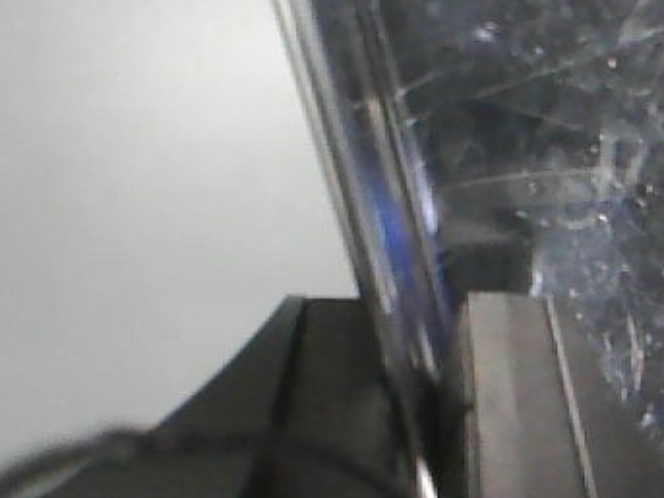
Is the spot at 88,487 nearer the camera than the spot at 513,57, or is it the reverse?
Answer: The spot at 88,487
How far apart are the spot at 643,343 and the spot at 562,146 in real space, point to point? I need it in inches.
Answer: 1.4 inches
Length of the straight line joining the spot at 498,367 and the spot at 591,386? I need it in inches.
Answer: 0.4 inches
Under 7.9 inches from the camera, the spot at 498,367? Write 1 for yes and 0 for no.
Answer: 1
